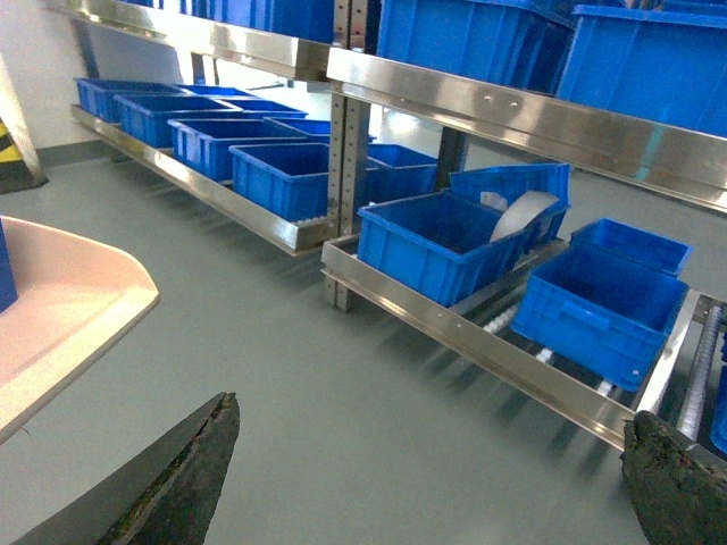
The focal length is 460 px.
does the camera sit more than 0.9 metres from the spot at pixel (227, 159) Yes.
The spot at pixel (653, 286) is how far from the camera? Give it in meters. Estimated at 1.29 metres.
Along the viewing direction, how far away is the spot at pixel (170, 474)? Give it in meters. The depth is 0.08 metres.
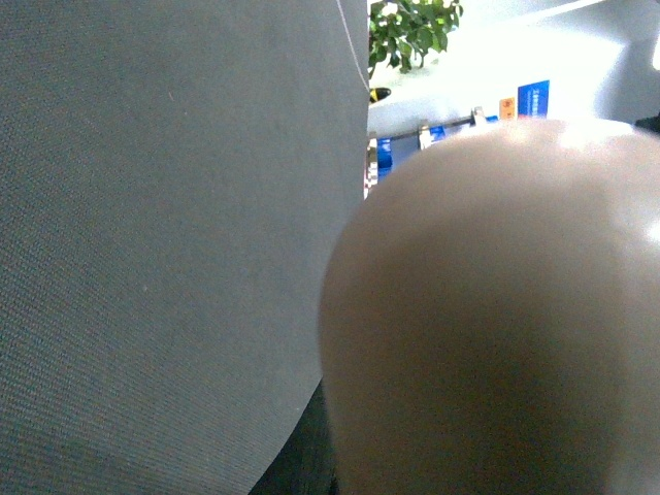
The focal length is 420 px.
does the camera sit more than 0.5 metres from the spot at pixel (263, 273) No.
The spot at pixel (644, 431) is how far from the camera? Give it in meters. Estimated at 0.06 metres.
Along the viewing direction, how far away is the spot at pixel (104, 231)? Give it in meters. The depth is 0.22 metres.
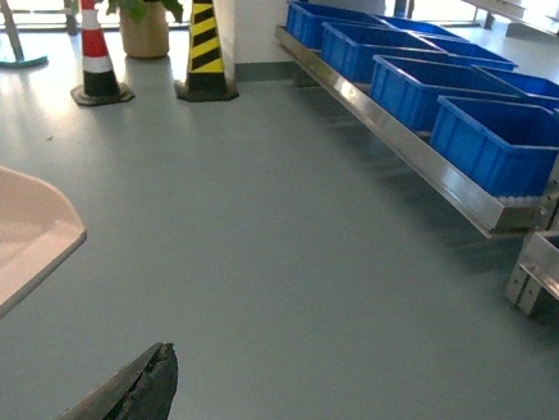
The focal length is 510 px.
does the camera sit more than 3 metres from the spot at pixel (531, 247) No.
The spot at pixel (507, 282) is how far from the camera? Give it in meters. Estimated at 1.65 metres.
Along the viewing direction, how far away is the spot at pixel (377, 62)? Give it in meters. The depth is 1.93 metres.
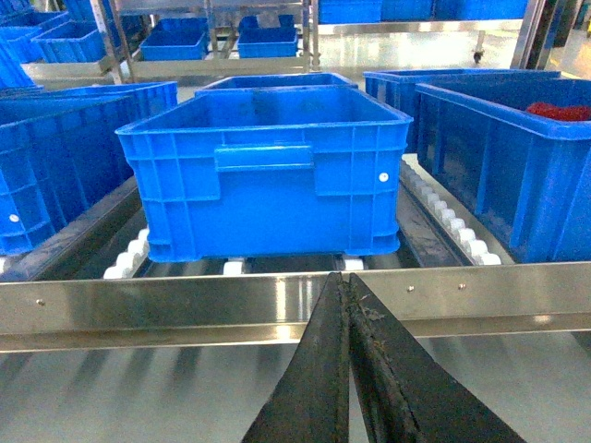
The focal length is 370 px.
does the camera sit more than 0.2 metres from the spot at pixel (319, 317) No.
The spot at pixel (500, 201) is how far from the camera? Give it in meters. Estimated at 0.48 metres.
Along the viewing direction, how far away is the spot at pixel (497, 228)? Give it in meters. The depth is 0.50 metres.
